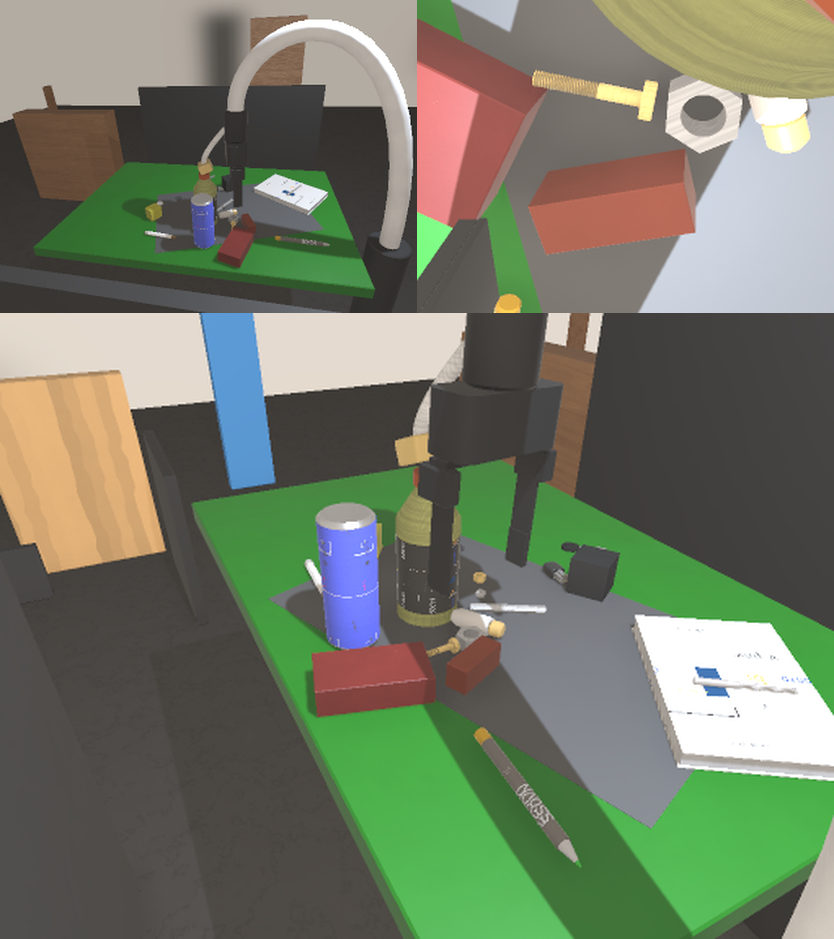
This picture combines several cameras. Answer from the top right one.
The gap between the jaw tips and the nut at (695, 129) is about 7.2 cm.
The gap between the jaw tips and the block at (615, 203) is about 6.6 cm.
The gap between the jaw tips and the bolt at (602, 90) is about 8.0 cm.
